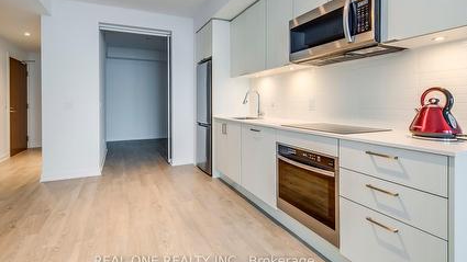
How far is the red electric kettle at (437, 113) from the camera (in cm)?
133.2
